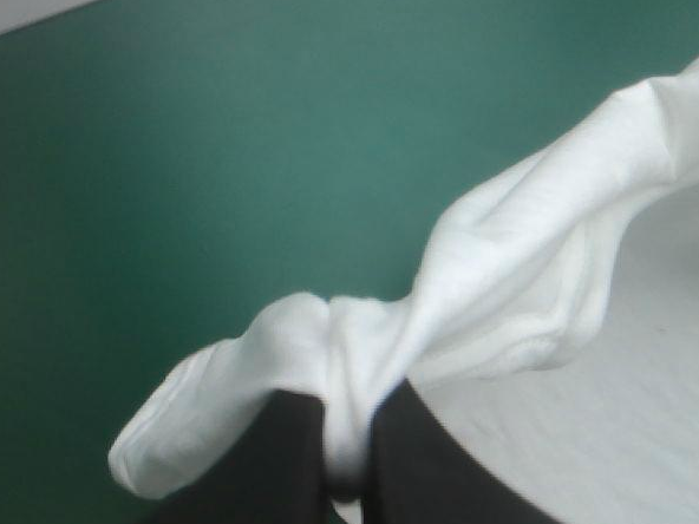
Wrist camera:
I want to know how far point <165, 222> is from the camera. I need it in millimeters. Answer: 313 millimeters.
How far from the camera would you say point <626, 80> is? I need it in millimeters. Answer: 338 millimeters.
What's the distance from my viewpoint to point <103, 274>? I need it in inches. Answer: 12.0 inches.
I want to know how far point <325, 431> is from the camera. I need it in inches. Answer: 3.5 inches.
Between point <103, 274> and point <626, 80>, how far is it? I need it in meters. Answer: 0.311 meters.
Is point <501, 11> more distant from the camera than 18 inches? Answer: Nope.
